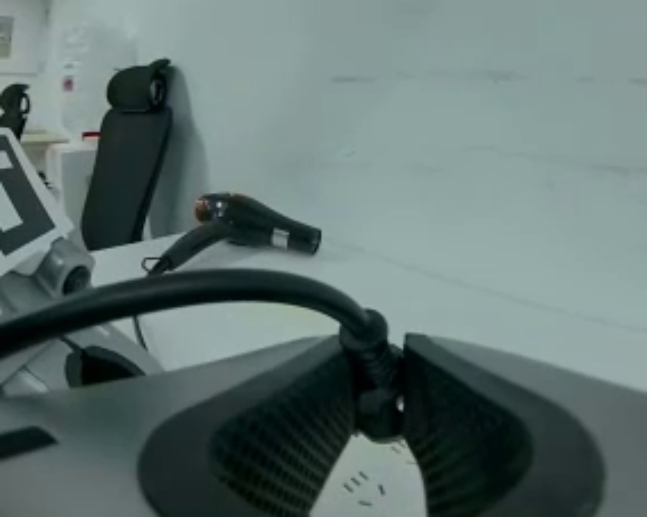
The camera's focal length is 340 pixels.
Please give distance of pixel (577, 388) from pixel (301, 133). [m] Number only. 0.643
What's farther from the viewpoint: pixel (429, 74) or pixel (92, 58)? pixel (92, 58)
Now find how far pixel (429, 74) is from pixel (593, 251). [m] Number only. 0.341
